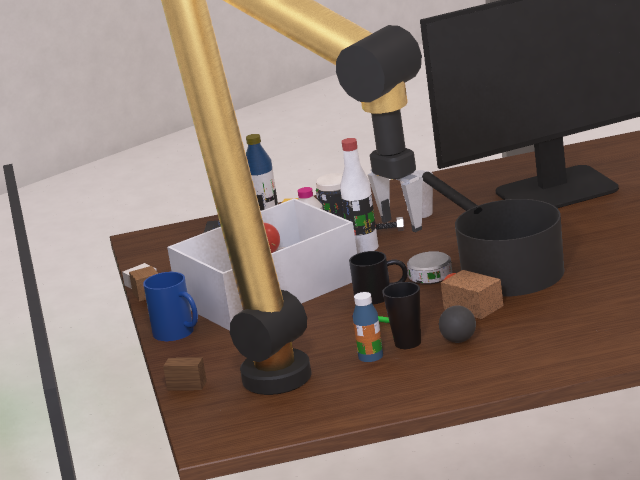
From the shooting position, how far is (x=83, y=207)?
23.448ft

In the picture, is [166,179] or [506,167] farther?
[166,179]

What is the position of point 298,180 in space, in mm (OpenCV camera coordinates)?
(-73, -201, 7110)

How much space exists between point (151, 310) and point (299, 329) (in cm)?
37.0

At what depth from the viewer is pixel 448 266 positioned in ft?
13.209

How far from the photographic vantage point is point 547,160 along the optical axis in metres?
4.343

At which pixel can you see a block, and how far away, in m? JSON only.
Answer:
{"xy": [185, 373], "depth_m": 3.730}

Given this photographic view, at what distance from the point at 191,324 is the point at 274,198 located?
1.838 feet

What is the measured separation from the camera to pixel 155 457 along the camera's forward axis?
5418 millimetres

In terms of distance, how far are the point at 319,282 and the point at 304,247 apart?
0.084 m

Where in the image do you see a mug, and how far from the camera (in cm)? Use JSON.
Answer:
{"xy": [170, 306], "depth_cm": 391.8}

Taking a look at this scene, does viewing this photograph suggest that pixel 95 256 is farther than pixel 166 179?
No

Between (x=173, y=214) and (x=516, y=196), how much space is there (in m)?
2.776

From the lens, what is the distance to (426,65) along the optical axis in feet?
13.674

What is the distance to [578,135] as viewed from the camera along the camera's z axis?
23.448 ft

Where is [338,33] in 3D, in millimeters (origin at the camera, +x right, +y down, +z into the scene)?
(29, -324, 3303)

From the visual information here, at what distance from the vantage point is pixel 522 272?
3.905m

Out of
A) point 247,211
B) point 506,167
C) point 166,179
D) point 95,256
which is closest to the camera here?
point 247,211

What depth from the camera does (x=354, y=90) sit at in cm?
329.2
